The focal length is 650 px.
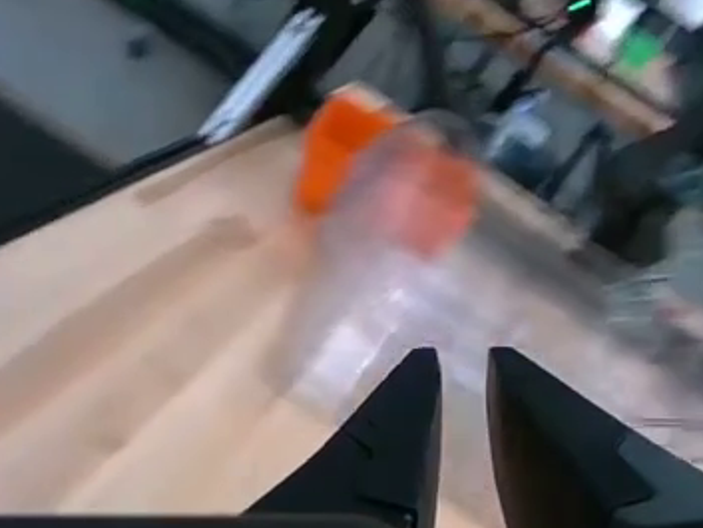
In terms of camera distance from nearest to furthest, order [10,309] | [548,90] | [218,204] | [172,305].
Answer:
[10,309] < [172,305] < [218,204] < [548,90]

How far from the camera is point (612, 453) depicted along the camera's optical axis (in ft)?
0.217

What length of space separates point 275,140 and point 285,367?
0.304m

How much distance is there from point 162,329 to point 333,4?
0.374m

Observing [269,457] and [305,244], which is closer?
[269,457]

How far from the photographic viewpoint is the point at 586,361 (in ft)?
1.915

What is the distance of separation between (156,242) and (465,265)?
0.285 metres

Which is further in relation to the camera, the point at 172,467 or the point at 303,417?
the point at 303,417

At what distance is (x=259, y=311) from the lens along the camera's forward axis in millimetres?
461

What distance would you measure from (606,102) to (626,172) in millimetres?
1056

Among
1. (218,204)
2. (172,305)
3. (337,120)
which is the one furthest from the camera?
(337,120)

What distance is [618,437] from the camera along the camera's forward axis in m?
0.070

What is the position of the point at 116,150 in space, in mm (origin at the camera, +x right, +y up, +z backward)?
(-696, 339, -2029)

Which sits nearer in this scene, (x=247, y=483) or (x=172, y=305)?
(x=247, y=483)

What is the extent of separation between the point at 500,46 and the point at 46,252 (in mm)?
1436

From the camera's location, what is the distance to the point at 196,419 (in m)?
0.374

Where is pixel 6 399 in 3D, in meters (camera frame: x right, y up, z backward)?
(-0.170, -0.067, -0.338)

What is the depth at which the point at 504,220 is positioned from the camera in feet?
2.370

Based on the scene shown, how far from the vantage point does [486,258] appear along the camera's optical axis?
646 mm

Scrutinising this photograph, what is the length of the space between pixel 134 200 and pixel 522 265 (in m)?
0.380

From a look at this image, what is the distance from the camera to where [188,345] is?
41.3 centimetres

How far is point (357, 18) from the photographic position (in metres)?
0.648

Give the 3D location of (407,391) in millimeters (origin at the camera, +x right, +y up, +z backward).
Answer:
(8, -17, -87)
